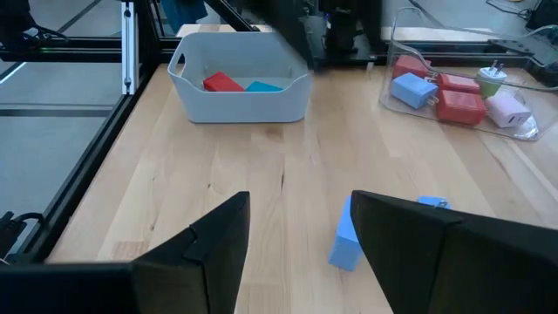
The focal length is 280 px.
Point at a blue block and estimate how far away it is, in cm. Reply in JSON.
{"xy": [413, 90], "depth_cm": 43.5}
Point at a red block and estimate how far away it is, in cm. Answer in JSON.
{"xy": [459, 107], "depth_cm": 40.9}
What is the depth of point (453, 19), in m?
2.970
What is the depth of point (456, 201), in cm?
33.0
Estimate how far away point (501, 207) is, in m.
0.325
